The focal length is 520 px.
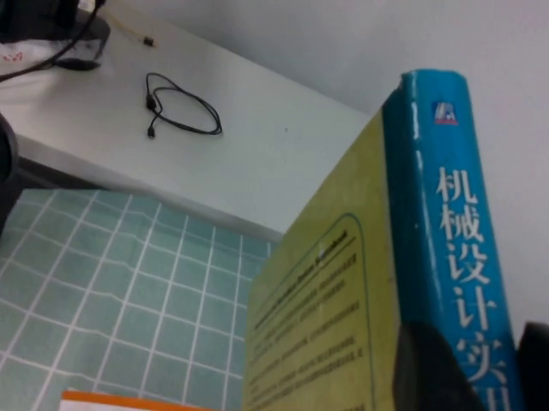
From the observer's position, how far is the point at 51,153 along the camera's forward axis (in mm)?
657

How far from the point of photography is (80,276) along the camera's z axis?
55.8 centimetres

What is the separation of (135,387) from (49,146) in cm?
33.1

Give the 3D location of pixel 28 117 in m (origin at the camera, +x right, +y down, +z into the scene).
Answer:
(-0.308, -0.121, 0.674)

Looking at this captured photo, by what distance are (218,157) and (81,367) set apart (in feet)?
1.292

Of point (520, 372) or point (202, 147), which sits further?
point (202, 147)

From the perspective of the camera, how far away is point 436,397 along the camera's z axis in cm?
8.0

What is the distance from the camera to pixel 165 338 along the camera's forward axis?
0.545 m

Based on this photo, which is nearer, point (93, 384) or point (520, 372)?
point (520, 372)

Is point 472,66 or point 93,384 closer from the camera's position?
point 93,384

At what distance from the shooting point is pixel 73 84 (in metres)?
0.768

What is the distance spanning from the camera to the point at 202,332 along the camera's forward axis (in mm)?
570

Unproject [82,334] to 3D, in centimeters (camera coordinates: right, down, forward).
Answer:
(-18.0, 12.0, 50.8)

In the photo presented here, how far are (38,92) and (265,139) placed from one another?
35.4cm

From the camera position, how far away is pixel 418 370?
0.088m

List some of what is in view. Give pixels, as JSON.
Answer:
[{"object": "black cable", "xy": [179, 107]}]

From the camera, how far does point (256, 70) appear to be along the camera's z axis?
41.71 inches

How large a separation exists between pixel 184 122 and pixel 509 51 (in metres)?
0.524
